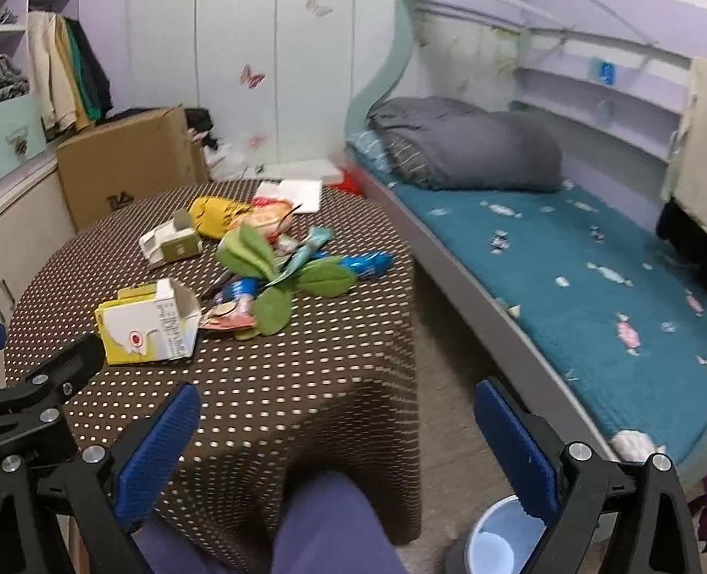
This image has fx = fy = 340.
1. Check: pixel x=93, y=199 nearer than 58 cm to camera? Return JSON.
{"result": false}
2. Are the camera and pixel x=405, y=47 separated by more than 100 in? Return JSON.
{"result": false}
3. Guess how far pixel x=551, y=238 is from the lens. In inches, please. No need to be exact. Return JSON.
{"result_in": 41}
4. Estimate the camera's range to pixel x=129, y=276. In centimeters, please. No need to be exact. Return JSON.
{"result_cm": 36}
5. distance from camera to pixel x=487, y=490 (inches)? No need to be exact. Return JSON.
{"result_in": 30}
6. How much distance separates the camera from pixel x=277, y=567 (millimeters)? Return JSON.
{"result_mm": 276}
